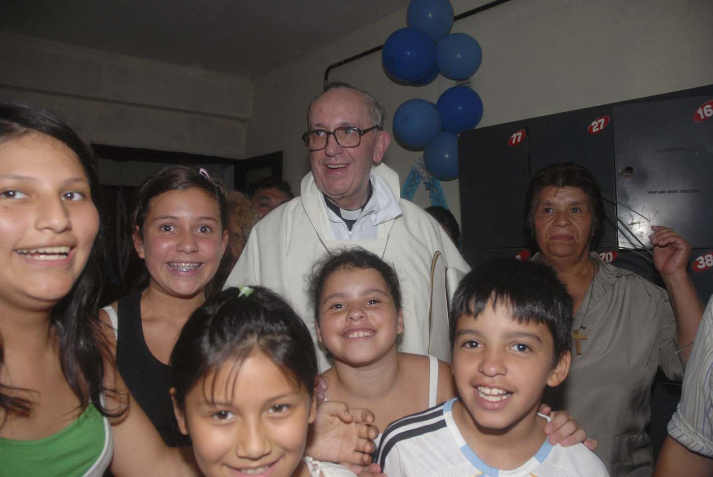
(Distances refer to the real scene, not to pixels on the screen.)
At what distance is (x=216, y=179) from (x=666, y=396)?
2686 millimetres

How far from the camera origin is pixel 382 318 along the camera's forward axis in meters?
1.74

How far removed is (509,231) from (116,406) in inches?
109

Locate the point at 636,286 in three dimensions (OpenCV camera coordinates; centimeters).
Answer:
(129, 22, 229)

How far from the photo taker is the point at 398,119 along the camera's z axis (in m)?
4.50

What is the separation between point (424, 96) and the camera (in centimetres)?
503

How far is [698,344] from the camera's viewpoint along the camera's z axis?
1309mm

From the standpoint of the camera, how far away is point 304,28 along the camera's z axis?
18.7 feet

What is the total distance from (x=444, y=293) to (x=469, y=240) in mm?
1429

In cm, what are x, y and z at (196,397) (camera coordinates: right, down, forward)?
(-38, 38, 119)

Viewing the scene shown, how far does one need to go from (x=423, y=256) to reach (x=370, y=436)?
1.08 meters

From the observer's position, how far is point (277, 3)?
198 inches

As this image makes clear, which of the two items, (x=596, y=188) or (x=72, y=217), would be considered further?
(x=596, y=188)

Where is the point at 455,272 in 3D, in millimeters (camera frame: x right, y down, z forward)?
(458, 157, 2324)

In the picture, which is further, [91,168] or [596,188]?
[596,188]

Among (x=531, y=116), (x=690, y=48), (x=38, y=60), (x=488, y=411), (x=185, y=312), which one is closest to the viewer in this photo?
(x=488, y=411)

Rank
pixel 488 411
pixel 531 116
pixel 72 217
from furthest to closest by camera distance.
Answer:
pixel 531 116 > pixel 488 411 > pixel 72 217

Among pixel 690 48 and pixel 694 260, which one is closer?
pixel 694 260

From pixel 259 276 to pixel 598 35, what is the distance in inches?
122

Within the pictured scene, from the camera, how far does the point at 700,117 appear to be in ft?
8.63

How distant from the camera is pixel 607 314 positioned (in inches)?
88.3

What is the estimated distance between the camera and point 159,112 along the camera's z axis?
22.6 ft

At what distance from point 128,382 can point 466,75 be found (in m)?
3.70
